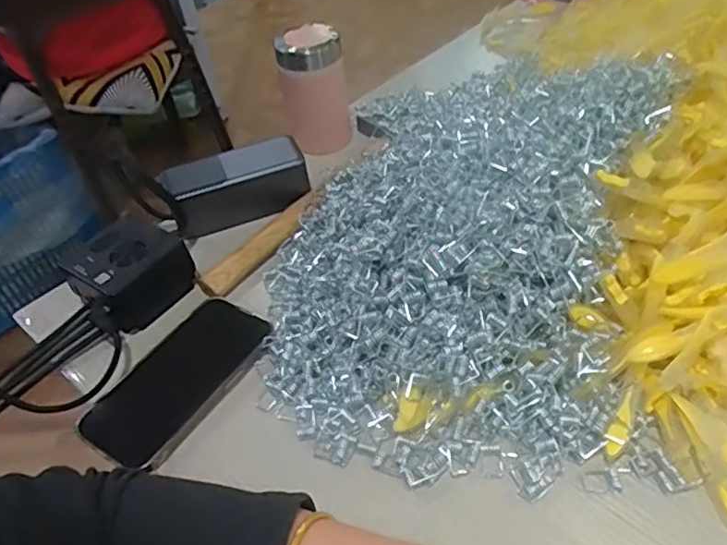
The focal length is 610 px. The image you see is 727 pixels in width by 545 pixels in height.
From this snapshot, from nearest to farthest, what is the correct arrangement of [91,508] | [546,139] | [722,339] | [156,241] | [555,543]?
[91,508], [555,543], [722,339], [546,139], [156,241]

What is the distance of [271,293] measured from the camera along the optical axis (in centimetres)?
51.7

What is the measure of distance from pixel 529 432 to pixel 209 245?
338mm

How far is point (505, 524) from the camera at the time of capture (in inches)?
14.31

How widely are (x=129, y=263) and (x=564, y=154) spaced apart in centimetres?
34.5

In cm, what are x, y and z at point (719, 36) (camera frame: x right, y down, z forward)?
(30.7, -20.4, 53.1)

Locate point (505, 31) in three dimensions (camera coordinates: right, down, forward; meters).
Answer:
(0.198, -0.333, 0.858)

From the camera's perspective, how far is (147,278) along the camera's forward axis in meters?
0.490

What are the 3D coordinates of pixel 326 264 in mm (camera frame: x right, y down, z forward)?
(-30, -6, 492)

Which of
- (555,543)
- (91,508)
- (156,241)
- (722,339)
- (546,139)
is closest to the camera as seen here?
(91,508)

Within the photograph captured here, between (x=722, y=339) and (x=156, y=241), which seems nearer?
(x=722, y=339)

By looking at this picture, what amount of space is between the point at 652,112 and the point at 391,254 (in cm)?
23.6

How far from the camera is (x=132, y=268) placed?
1.584 feet

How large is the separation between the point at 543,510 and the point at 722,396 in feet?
0.456

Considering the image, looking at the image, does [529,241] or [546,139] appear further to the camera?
[546,139]

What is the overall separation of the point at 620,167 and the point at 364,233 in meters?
0.201

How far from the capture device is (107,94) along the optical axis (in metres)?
1.472

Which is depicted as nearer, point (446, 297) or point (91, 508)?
point (91, 508)

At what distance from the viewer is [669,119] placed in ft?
1.522

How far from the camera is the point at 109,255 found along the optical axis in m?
0.498

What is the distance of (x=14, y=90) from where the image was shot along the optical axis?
53.83 inches

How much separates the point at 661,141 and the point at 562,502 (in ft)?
0.895

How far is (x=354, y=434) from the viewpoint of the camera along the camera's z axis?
1.340ft
